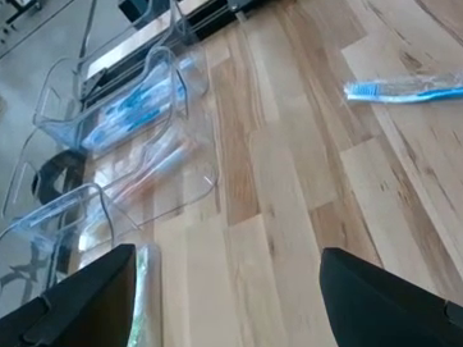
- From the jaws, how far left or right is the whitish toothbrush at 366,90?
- right: 16.2 centimetres
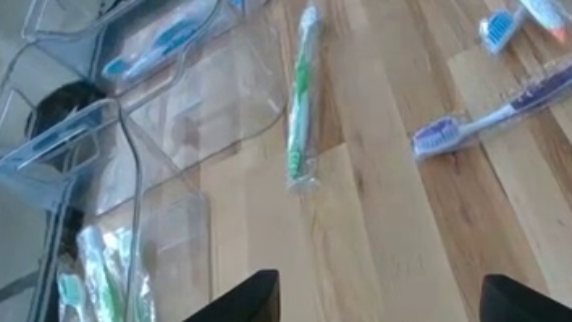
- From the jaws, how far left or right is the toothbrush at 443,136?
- right: 5.7 centimetres
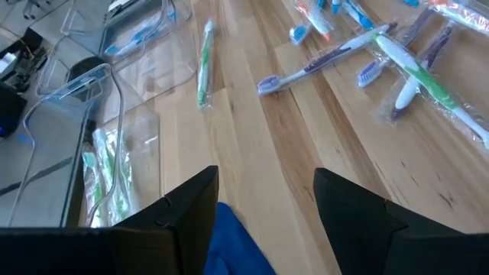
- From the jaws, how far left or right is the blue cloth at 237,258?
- left: 1.9 centimetres
